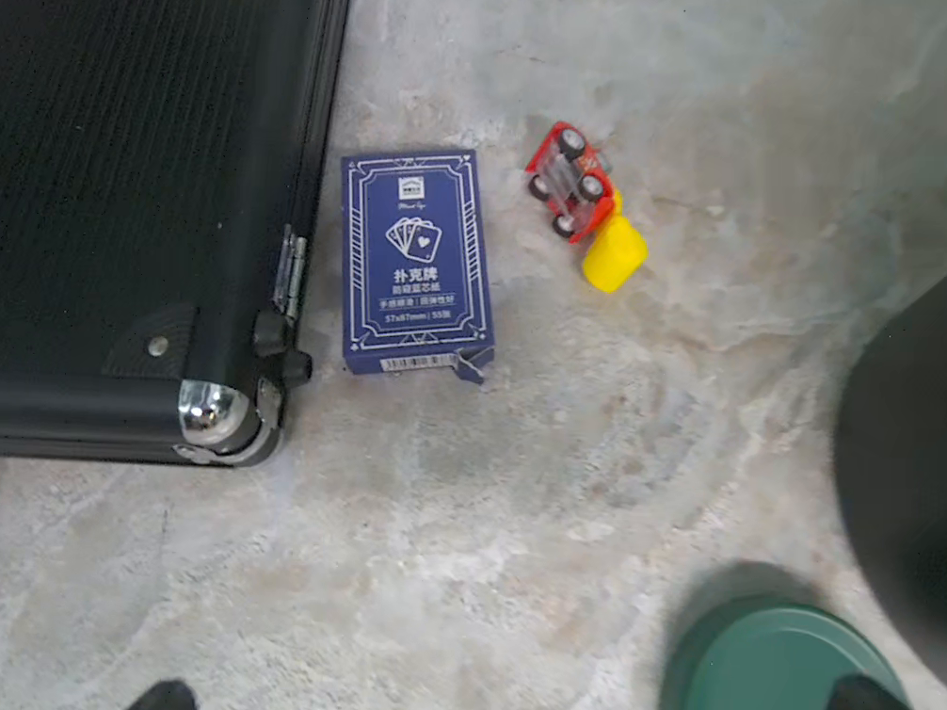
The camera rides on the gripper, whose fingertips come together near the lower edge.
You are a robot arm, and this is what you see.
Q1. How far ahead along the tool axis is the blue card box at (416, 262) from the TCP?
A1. 185 mm

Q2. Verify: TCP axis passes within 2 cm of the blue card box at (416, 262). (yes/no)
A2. no

